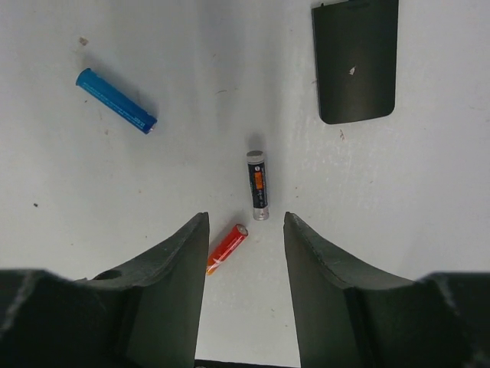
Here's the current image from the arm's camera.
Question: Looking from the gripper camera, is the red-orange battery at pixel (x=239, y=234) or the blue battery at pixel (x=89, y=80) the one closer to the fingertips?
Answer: The red-orange battery

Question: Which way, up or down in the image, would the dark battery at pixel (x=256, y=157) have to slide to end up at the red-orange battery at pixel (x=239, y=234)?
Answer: Down

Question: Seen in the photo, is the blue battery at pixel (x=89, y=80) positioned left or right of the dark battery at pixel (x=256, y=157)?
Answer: Left

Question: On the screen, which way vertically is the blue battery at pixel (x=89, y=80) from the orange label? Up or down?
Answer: Up

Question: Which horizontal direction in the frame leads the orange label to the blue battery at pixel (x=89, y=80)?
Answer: Left

